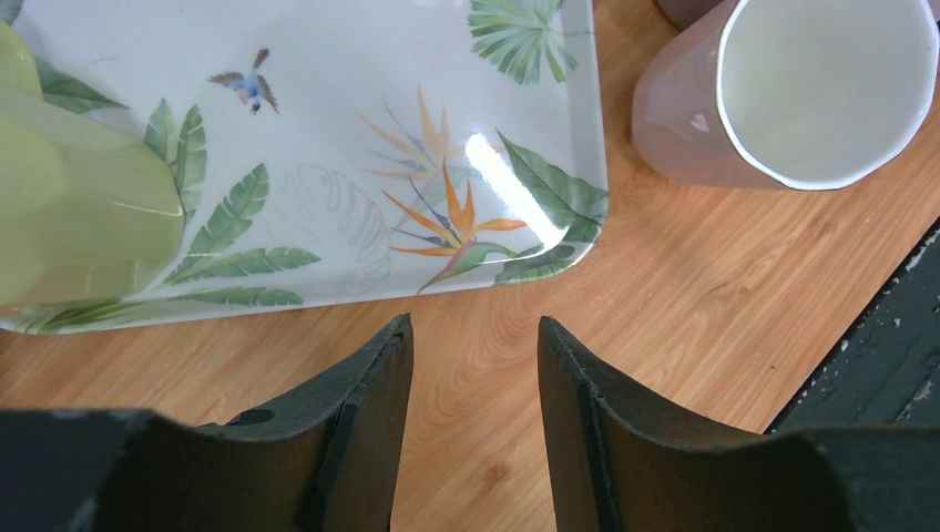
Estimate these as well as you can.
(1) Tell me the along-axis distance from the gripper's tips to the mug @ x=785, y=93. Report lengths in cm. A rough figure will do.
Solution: 12 centimetres
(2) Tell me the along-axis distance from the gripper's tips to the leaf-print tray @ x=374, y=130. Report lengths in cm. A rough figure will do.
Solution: 13 centimetres
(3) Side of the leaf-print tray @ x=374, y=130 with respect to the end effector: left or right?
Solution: left
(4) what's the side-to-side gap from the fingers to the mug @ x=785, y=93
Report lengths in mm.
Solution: 144 millimetres to the right
